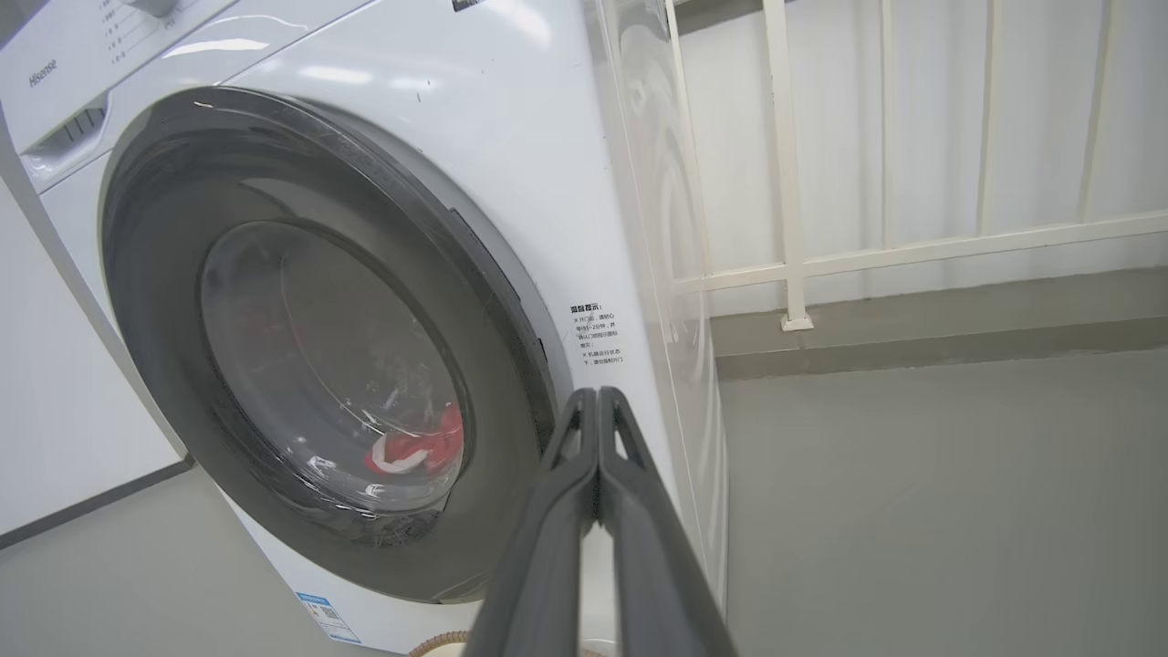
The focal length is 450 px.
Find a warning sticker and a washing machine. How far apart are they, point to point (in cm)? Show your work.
Warning sticker: pixel (594, 320), depth ≈ 31.3 cm
Washing machine: pixel (362, 185), depth ≈ 26.6 cm
Offset across the image ≈ 16.0 cm
Depth offset = 31.3 - 26.6 = 4.7 cm
Straight-line distance = √(offset across the image² + depth offset²) = √(16.0² + 4.7²) = 16.7 cm
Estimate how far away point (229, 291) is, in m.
0.436
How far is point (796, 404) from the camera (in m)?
1.040
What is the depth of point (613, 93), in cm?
27.3
